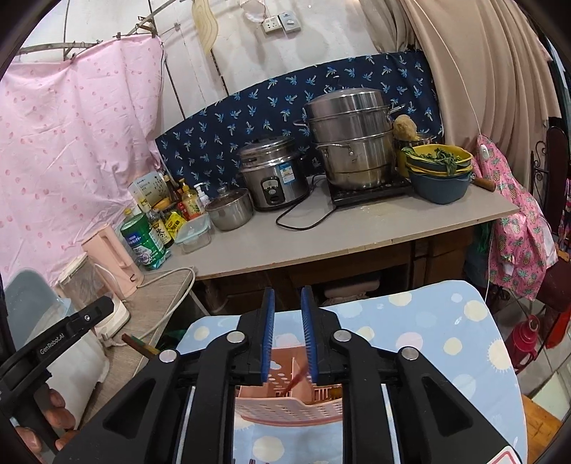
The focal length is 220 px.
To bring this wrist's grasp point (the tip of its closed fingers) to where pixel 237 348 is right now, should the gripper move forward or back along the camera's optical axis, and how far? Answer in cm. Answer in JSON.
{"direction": "back", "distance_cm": 5.8}

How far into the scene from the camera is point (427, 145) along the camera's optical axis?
2.033 ft

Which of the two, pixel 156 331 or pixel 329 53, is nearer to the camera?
pixel 156 331

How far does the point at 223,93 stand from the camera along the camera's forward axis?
3.046 feet

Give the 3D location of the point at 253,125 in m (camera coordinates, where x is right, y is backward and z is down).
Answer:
(-0.155, -0.925, -0.533)

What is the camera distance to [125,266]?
1.859 feet

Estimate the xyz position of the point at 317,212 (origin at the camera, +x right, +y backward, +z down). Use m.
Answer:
(0.102, -0.743, -0.092)

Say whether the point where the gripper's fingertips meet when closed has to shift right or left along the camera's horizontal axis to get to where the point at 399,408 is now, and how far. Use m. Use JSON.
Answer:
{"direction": "right", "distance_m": 0.036}

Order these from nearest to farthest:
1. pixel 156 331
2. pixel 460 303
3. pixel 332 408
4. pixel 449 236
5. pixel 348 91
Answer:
pixel 332 408
pixel 460 303
pixel 156 331
pixel 348 91
pixel 449 236

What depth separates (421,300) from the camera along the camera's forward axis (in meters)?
0.363

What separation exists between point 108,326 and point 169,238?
0.533m

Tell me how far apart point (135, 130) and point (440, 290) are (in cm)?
129.4

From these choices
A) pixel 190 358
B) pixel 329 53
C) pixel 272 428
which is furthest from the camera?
pixel 329 53

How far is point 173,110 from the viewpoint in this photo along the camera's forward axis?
0.973m

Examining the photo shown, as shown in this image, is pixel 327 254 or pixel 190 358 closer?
pixel 190 358

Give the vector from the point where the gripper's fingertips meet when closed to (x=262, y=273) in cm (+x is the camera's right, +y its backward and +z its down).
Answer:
(-8.5, -62.9, 8.1)

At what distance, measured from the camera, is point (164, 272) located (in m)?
0.653

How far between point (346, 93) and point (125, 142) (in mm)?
964

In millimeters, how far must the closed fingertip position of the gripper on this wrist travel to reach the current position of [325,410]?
194

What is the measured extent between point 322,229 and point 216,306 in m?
0.506

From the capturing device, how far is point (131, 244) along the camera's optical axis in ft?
2.233

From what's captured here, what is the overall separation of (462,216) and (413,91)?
61.2 cm

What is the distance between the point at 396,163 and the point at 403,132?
0.131 metres

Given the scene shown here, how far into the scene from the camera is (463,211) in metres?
0.494

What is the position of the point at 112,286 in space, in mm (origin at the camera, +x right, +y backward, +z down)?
(-554, -531, 146)

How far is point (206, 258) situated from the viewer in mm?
707
